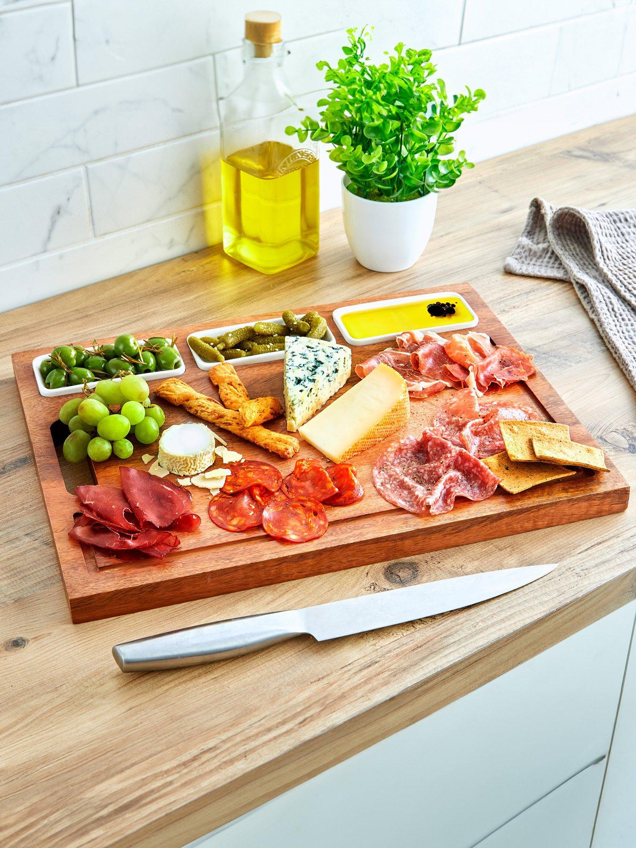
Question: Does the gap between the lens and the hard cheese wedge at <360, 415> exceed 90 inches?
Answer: no

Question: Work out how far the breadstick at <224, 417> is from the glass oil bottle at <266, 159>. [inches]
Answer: approximately 11.7 inches

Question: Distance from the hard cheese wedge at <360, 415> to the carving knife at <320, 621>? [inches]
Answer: approximately 8.0 inches

